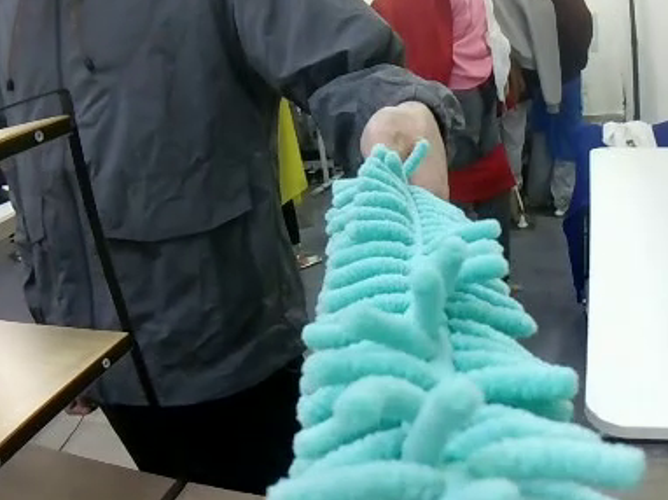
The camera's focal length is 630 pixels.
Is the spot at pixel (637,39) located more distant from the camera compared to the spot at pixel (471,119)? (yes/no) Yes.
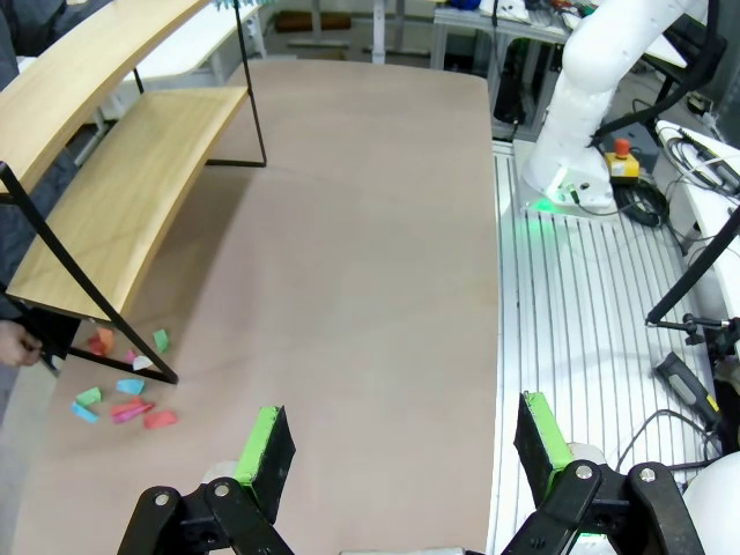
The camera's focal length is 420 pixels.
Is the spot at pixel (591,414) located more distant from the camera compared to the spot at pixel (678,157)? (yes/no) No.
